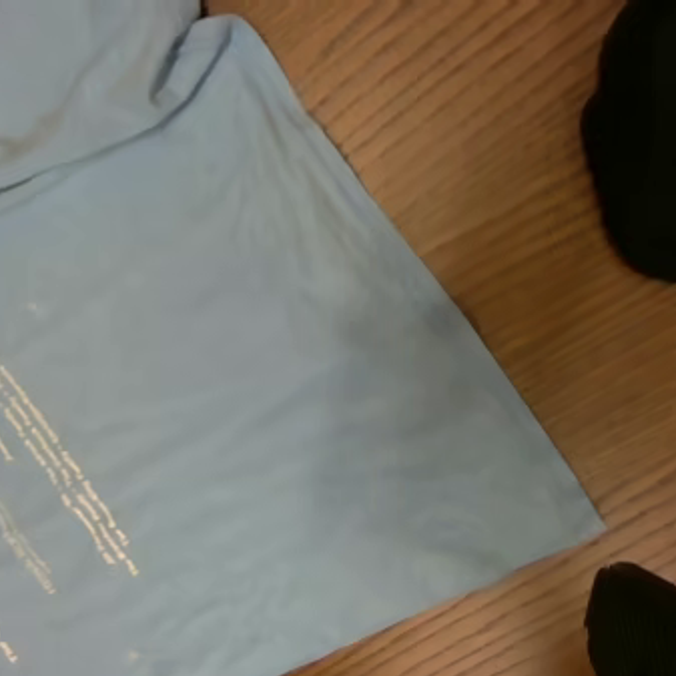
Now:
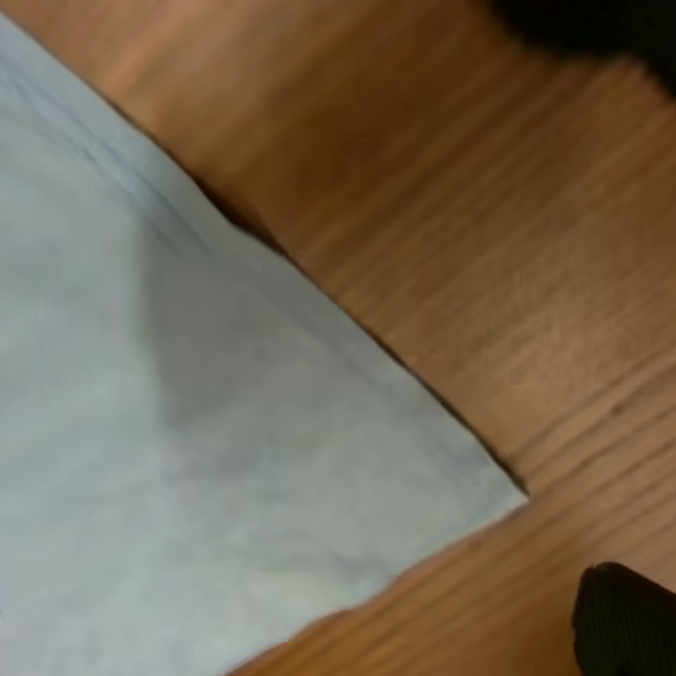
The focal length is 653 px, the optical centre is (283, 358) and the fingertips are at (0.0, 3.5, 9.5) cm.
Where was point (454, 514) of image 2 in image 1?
[556, 532]
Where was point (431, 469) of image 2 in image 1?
[545, 496]
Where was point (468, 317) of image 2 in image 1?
[581, 405]
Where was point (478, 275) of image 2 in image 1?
[590, 381]
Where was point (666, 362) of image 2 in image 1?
out of view
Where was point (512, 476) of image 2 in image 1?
[597, 510]
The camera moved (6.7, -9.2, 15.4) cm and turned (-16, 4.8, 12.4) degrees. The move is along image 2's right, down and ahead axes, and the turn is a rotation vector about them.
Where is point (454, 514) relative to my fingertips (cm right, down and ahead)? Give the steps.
In image 1: (556, 532)
Lens distortion: small
With the camera's turn undone = (556, 532) rotated by (16, -4.8, -12.4) degrees = (499, 291)
Disparity in y = 291 - 514 = -223 px
Pixels from centre = 291 - 358 = -67 px
Depth = (focal length · move down - pixels from centre · move ahead) / disparity = (653 · (-9.2) - (-67) · 15.4) / (-223) = (-6007.6 - (-1031.8)) / (-223) = -4975.8 / (-223) = 22.3 cm
Right of the camera = (x - centre x) · depth / focal length = (454 - 283) · 22.3 / 653 = 5.8 cm
Down from the camera = (y - centre y) · depth / focal length = (514 - 358) · 22.3 / 653 = 5.3 cm
From the fingertips = (right, down, depth) - fingertips = (5.8, 5.3, 22.3) - (0.0, 3.5, 9.5) = (5.8, 1.8, 12.8) cm
Between the fingers? no
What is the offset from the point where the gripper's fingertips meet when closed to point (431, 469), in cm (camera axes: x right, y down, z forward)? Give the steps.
In image 1: (545, 496)
Lens distortion: small
With the camera's turn undone = (545, 496) rotated by (16, -4.8, -12.4) degrees = (485, 260)
Disparity in y = 260 - 469 = -209 px
Pixels from centre = 260 - 358 = -98 px
Depth = (focal length · move down - pixels from centre · move ahead) / disparity = (653 · (-9.2) - (-98) · 15.4) / (-209) = (-6007.6 - (-1509.2)) / (-209) = -4498.4 / (-209) = 21.5 cm
Right of the camera = (x - centre x) · depth / focal length = (431 - 283) · 21.5 / 653 = 4.9 cm
Down from the camera = (y - centre y) · depth / focal length = (469 - 358) · 21.5 / 653 = 3.7 cm
From the fingertips = (right, down, depth) - fingertips = (4.9, 3.7, 21.5) - (0.0, 3.5, 9.5) = (4.9, 0.2, 12.0) cm
Between the fingers? no
